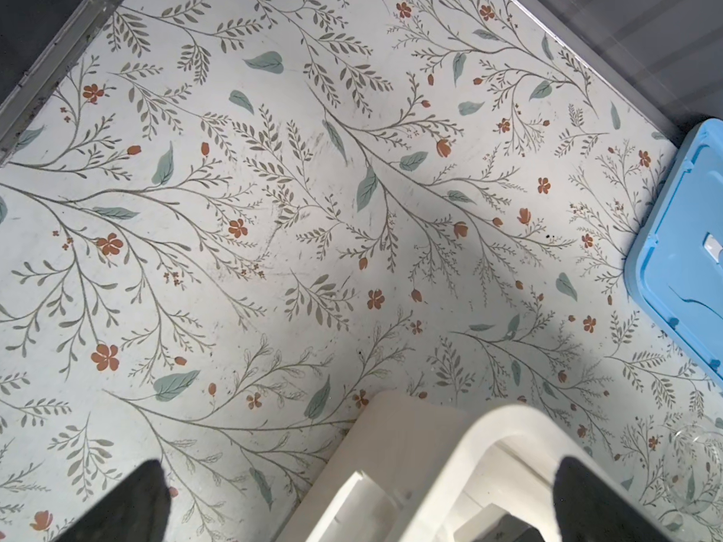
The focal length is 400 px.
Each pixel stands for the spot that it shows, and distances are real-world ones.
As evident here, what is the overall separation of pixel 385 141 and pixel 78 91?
0.241 metres

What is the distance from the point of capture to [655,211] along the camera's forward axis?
435 mm

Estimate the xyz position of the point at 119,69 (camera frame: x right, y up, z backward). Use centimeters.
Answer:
(-18.4, 14.4, -29.6)

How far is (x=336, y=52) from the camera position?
0.348 m

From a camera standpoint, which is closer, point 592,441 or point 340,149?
point 340,149

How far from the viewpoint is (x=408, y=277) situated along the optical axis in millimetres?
359

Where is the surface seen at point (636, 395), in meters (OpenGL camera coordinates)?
(0.293, -0.123, -0.431)

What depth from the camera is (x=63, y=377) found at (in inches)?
11.01

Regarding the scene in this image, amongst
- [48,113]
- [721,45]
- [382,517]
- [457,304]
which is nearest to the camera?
[382,517]

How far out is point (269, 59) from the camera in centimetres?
33.0

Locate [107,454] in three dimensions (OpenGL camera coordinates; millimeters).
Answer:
(-180, -121, -286)

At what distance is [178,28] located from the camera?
31.0 centimetres

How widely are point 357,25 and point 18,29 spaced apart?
0.261 metres

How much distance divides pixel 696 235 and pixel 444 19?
0.370 m

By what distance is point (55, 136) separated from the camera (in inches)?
11.08

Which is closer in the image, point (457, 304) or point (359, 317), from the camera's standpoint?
point (359, 317)

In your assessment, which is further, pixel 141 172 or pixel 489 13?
pixel 489 13

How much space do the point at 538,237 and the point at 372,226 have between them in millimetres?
177

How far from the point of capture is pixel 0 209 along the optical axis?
271mm

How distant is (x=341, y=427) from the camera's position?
0.336 meters

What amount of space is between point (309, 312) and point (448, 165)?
183 millimetres

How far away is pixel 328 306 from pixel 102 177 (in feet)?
0.635

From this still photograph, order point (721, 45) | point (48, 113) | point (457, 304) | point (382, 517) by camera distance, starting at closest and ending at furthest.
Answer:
point (382, 517) → point (48, 113) → point (457, 304) → point (721, 45)
